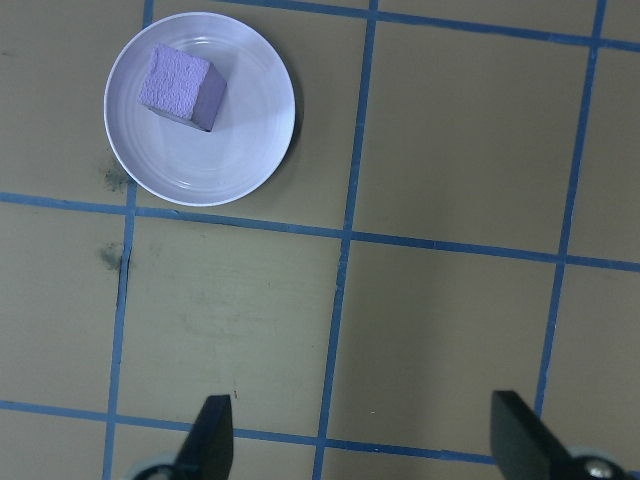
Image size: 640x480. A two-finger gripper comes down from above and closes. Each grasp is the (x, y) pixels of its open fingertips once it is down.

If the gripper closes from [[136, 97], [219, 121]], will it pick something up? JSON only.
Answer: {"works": true}

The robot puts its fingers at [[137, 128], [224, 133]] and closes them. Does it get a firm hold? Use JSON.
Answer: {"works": false, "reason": "slips"}

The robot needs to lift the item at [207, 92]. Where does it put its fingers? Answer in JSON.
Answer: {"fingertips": [[152, 121], [226, 72]]}

